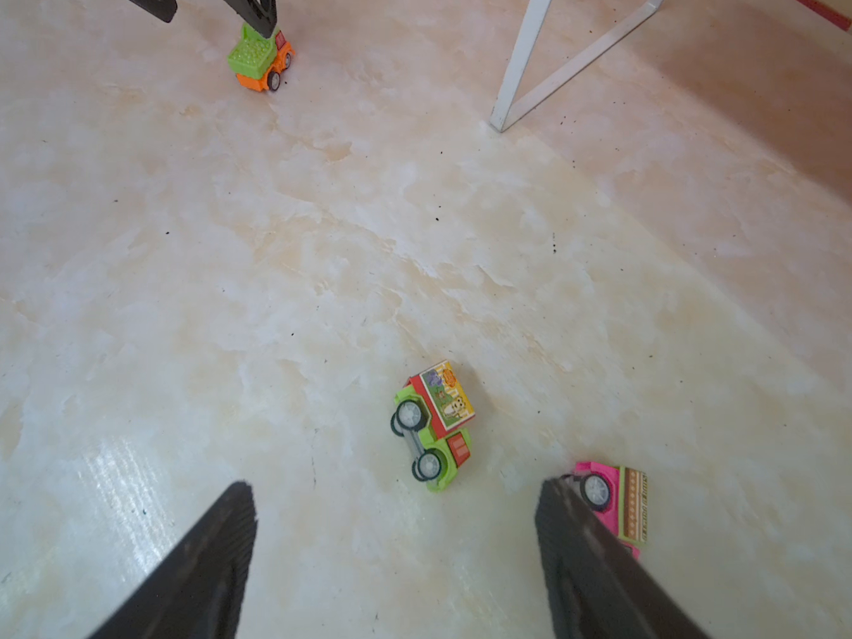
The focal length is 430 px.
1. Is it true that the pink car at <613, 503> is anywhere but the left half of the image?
yes
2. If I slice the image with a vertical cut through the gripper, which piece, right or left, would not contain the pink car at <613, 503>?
left
